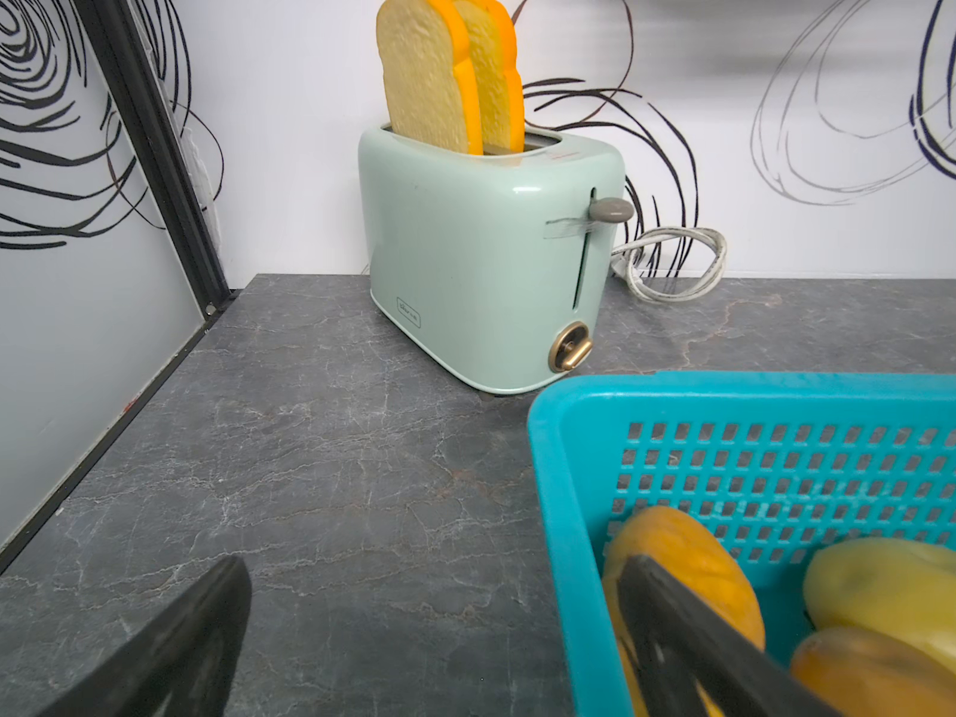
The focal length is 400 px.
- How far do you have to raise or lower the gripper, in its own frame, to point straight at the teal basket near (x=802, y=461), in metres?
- 0.034m down.
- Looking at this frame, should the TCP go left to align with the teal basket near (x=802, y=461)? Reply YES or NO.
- NO.
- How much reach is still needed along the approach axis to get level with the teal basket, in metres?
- 0.083m.
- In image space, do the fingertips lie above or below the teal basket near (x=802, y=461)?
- Below.
